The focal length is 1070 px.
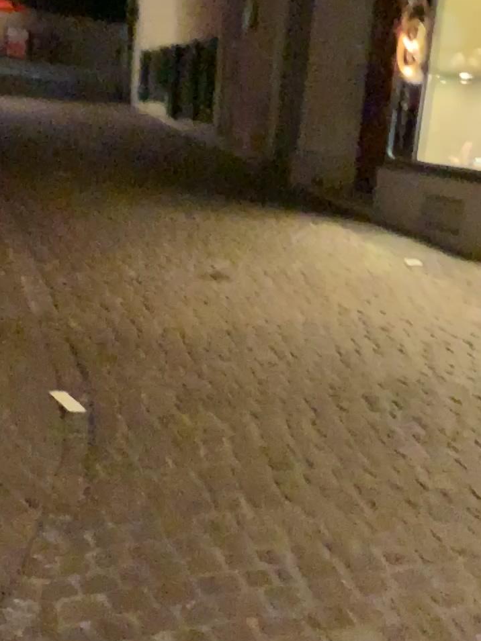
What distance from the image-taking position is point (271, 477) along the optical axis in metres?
3.20

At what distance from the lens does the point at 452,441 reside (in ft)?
11.5

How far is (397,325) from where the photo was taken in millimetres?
4893

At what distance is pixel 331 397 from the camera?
12.8ft

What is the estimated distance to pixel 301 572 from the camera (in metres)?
2.66

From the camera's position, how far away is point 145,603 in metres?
2.52

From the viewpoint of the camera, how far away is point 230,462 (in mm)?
3301

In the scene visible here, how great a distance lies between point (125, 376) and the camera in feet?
13.2
